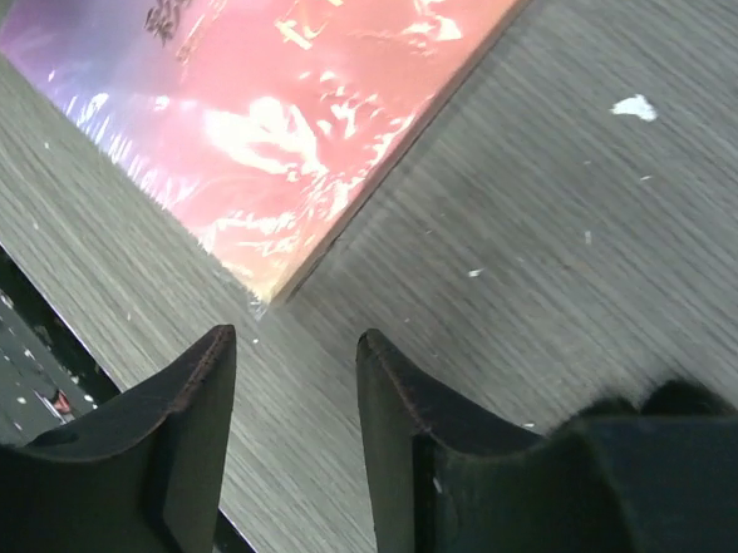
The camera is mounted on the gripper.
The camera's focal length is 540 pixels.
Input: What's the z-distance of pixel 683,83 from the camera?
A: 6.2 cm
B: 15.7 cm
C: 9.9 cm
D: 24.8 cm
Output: B
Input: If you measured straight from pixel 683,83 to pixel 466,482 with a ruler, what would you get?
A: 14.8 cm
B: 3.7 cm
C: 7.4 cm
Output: A
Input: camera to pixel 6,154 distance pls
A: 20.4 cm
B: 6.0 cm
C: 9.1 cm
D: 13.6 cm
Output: A
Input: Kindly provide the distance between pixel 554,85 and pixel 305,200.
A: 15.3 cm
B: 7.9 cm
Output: B
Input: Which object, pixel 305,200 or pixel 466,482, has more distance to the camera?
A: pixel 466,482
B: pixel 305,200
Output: B
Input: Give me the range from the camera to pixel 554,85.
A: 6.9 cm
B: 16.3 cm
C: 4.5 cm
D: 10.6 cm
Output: B
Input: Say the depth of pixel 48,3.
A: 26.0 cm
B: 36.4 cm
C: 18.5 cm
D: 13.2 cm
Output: C
